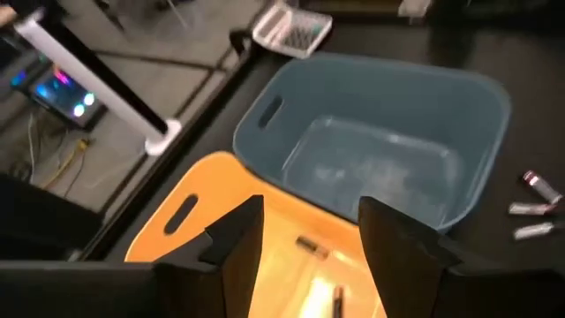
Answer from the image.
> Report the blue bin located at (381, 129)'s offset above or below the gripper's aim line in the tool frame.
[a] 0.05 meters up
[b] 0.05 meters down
[b] 0.05 meters down
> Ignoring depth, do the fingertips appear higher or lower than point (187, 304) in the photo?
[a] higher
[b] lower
[a] higher
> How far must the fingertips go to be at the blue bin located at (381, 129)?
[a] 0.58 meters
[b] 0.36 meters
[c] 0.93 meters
[b] 0.36 meters
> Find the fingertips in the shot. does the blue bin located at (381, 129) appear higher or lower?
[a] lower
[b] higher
[b] higher
